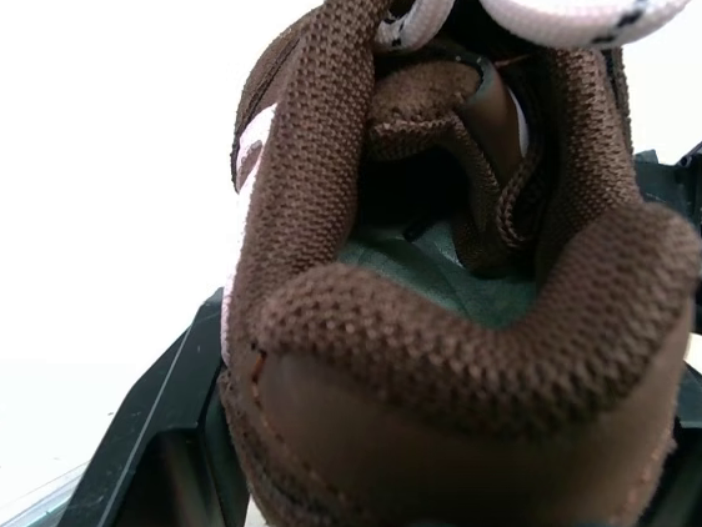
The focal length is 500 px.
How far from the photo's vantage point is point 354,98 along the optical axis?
0.060m

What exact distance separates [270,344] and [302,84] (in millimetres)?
30

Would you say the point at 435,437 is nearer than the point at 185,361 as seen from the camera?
Yes

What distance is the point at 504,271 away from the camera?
7.6 cm

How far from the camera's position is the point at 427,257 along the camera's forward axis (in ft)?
0.261

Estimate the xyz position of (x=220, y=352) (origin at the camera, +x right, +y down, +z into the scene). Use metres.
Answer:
(-0.019, 0.013, 0.072)

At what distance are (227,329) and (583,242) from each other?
0.044 metres

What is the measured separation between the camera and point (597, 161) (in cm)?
6.1

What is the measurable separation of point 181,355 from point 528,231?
54mm

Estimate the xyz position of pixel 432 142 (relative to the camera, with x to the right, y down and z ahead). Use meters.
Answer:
(0.011, -0.016, 0.065)

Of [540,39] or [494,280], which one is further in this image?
[494,280]

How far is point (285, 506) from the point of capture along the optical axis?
5.9cm

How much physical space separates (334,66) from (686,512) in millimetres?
76

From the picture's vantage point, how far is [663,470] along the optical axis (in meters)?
0.064

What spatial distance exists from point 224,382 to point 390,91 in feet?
0.146

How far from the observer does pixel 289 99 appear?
0.058m

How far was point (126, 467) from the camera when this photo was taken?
0.061 metres

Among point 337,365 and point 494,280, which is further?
point 494,280

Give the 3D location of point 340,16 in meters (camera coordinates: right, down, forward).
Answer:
(-0.001, -0.030, 0.059)

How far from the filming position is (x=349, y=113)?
6.0 cm

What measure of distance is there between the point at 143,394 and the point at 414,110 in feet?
0.173
